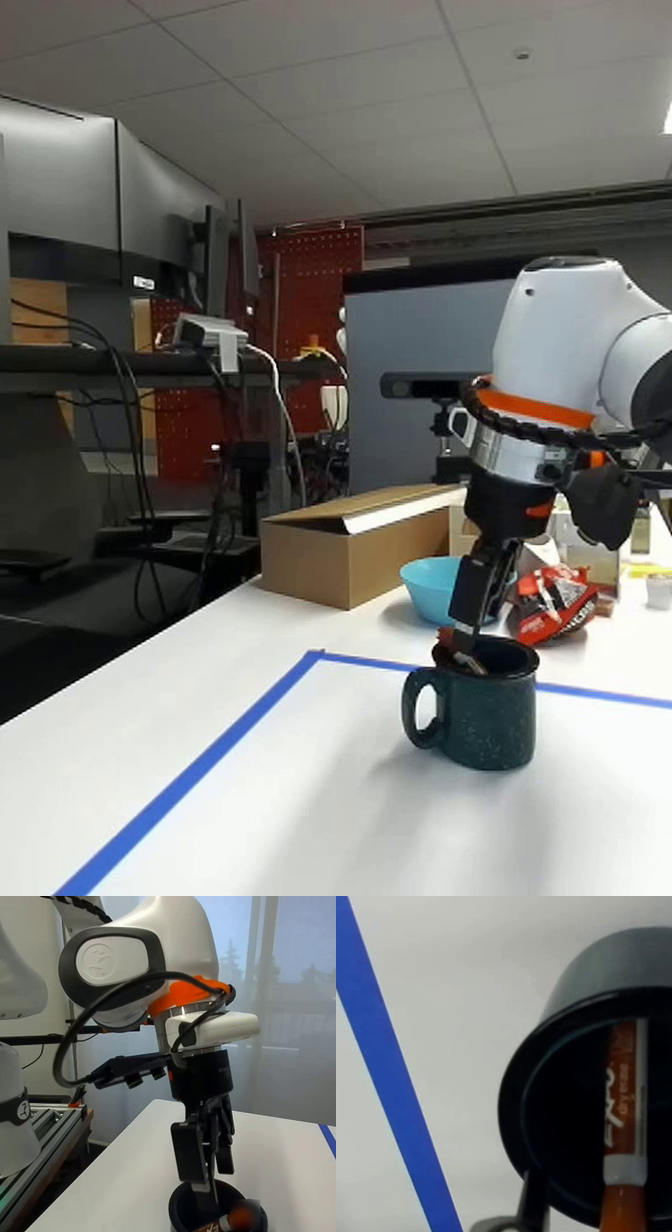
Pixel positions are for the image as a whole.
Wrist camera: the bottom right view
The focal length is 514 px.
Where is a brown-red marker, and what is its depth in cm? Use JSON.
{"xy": [625, 1107], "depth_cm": 19.0}
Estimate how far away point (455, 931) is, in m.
0.237
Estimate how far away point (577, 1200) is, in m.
0.196
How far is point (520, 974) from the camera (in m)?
0.244
